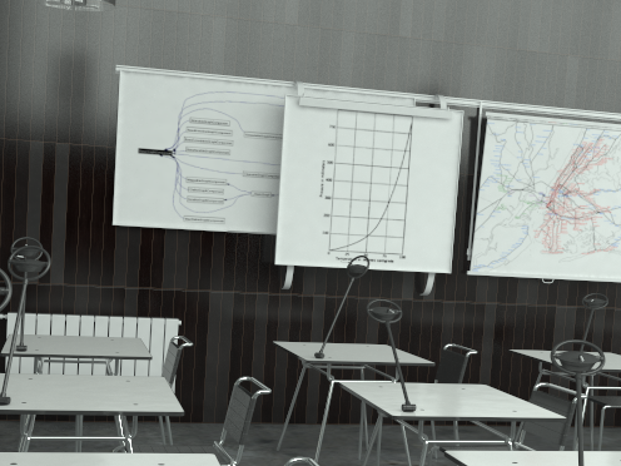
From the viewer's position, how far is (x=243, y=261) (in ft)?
24.1

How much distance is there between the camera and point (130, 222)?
7149 mm

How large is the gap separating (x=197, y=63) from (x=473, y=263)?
7.43 feet

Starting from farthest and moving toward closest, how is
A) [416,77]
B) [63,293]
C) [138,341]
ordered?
[416,77]
[63,293]
[138,341]

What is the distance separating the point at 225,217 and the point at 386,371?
1517 millimetres

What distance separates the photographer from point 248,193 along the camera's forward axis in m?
7.30

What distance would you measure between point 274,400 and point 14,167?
7.28 feet

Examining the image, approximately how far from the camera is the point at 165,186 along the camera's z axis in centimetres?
719

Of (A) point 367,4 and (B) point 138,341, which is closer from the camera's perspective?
(B) point 138,341

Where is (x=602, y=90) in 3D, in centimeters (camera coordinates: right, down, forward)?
(207, -101, 785)

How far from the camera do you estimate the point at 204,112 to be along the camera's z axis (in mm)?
7241

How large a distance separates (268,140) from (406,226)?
41.5 inches

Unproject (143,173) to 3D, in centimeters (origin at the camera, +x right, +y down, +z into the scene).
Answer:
(-105, -37, 716)

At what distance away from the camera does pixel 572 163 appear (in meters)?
7.65

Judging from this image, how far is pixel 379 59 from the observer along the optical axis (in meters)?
7.52

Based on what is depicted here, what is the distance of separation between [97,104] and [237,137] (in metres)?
0.89

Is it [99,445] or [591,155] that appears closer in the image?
[99,445]

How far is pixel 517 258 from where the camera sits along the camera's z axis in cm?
764

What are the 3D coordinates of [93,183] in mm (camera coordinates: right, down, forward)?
(-1359, -303, 7139)

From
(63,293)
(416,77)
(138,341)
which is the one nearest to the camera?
(138,341)

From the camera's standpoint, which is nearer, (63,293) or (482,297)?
(63,293)

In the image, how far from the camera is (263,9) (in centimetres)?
737

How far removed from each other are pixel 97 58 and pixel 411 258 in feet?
7.73
